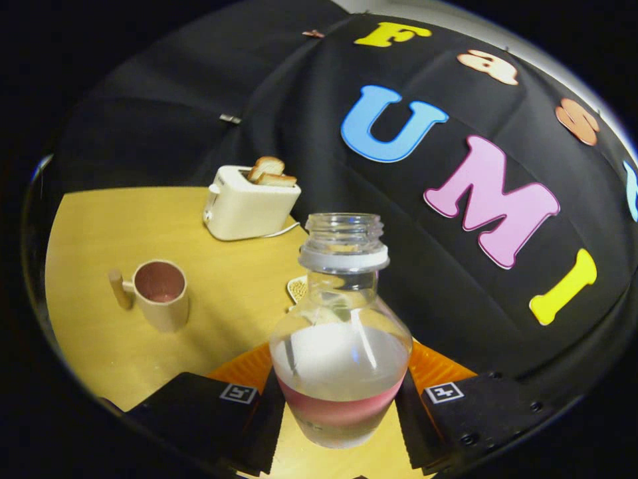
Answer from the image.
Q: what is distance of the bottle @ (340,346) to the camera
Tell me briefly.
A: Around 7.6 centimetres.
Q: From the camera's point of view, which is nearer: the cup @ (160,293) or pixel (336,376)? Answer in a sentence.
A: Pixel (336,376) is closest.
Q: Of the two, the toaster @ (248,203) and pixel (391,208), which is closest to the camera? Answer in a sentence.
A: The toaster @ (248,203) sits closer.
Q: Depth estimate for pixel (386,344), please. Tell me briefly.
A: 7.8 centimetres.
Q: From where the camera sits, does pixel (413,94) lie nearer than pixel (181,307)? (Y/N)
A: N.
